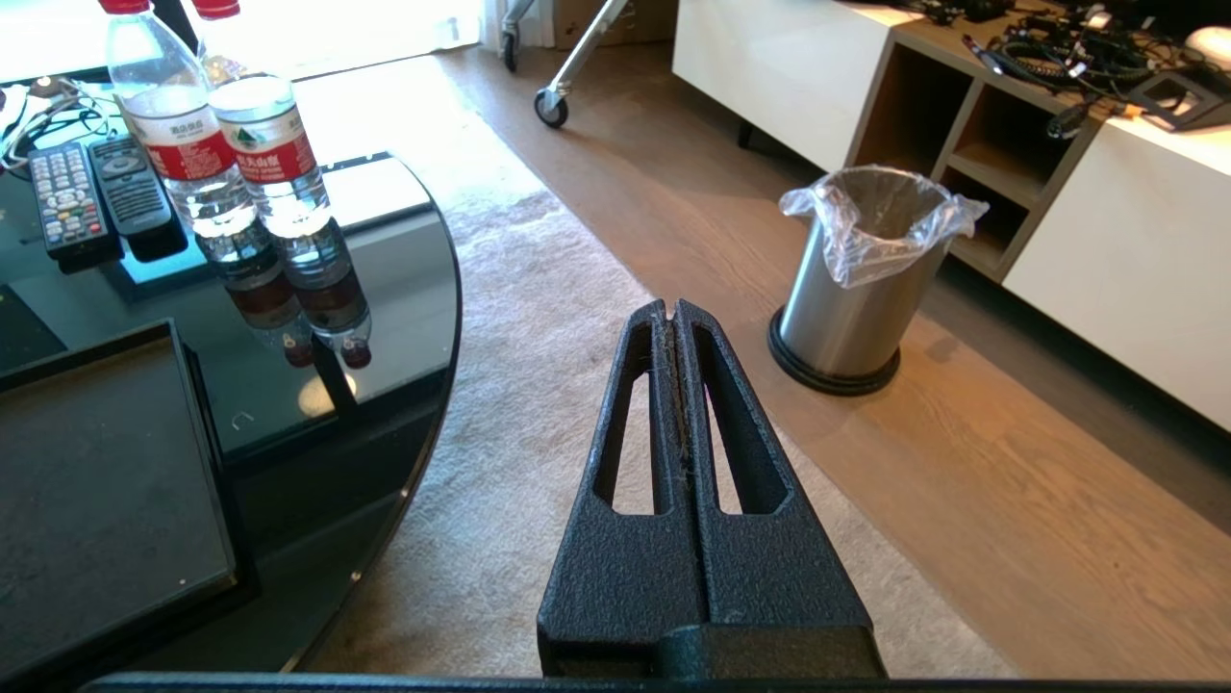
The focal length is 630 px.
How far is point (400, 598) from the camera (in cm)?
79.9
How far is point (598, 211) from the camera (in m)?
1.403
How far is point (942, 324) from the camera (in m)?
1.179
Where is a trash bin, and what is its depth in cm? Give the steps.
Location: (887, 215)
Opposite edges: (789, 374), (902, 172)
Apparent size = sqrt((902 - 789)^2 + (374 - 172)^2) = 231 px
Physical size ≈ 36.5 cm
Distance from the camera = focal length * physical size / apparent size = 630 * 36.5 / 231 = 99.5 cm
